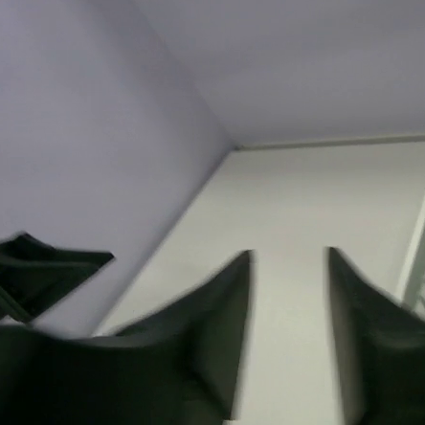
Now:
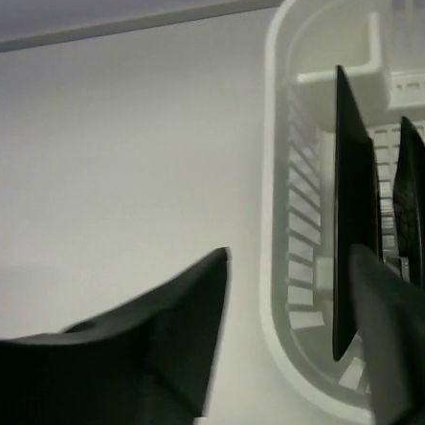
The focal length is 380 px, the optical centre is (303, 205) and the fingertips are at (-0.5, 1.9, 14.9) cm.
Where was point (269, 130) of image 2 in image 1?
[424, 210]
